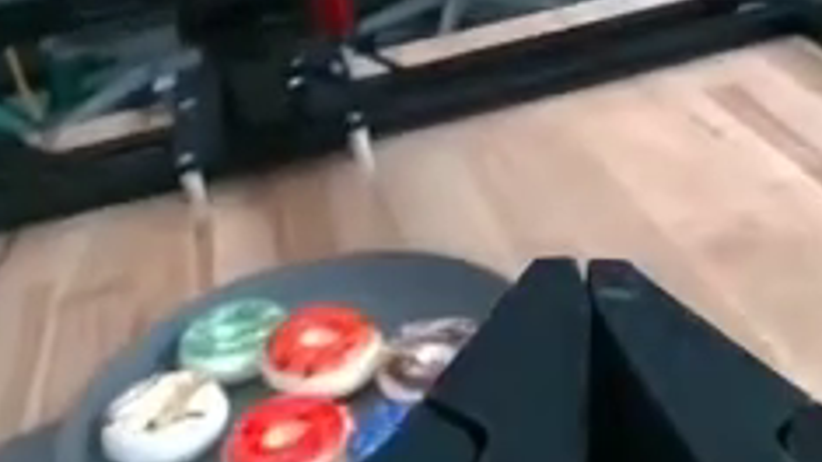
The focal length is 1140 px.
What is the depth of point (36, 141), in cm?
73.6
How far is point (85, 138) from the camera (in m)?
0.77
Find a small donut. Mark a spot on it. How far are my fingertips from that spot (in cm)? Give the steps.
Where the fingertips would meet: pixel (591, 303), depth ~ 10.9 cm
Small donut: pixel (166, 418), depth ~ 44.3 cm
Forward = object depth - fingertip depth = 44.3 - 10.9 = 33.4 cm
Right of the fingertips ~ -13.3 cm
Down from the fingertips ~ 10.2 cm
Straight-line distance = sqrt(forward**2 + right**2 + down**2) = sqrt(33.4**2 + (-13.3)**2 + 10.2**2) = 37.4 cm
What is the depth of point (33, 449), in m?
0.47
